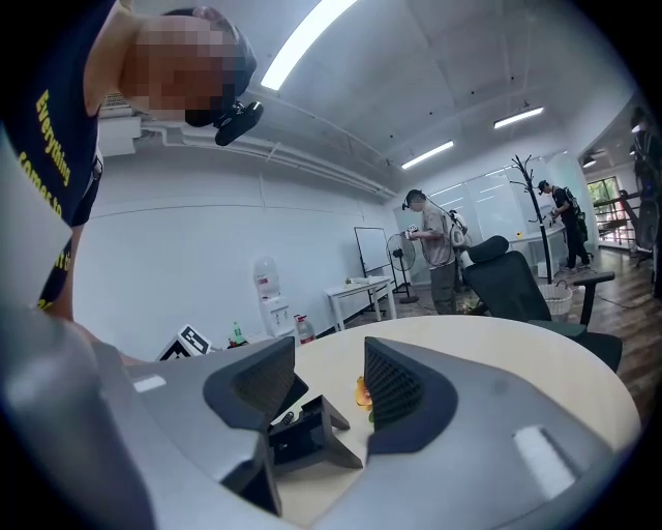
The spot at pixel (x=289, y=133) is at a depth of 7.8 feet.
Looking through the camera, the spot at pixel (x=211, y=242) is about 5.3 feet away.
From the lens, the spot at pixel (x=320, y=255) is about 8.8 feet away.
In this photo, of the spot at pixel (x=415, y=300) and the spot at pixel (x=223, y=243), the one closer to the camera is the spot at pixel (x=223, y=243).
